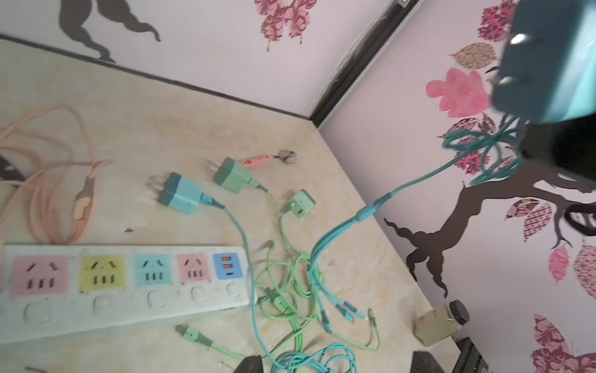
> What distance is the surface at column 67, row 70 from the camera at?
Options: 79.8 cm | 27.7 cm | 47.0 cm | 135.4 cm
47.0 cm
> How far is it from the surface at column 387, row 294 over to the surface at column 177, row 205?
Options: 16.9 cm | 44.3 cm | 27.4 cm
44.3 cm
> how far away is the surface at column 299, row 333 from the camera in this shot
Options: 40.8 cm | 28.5 cm
40.8 cm
> Depth of the surface at column 438, row 79 minus depth of the surface at column 387, row 294?
Options: 15.9 cm | 23.5 cm | 10.8 cm | 34.6 cm
15.9 cm
> Tell me the distance between the surface at column 67, row 70 and the surface at column 476, row 328.
Options: 383.9 cm | 47.4 cm | 191.2 cm | 95.2 cm
95.2 cm
> What depth does the camera see the surface at column 177, row 205 at?
Options: 41.8 cm | 27.4 cm
41.8 cm
> how far away is the surface at column 476, row 328 from the camera in this shot
Options: 36.0 cm | 132.3 cm | 69.0 cm
69.0 cm
> Estimate the camera's range to the surface at column 210, row 48.
Options: 34.9 cm | 65.2 cm | 10.0 cm | 18.7 cm
65.2 cm
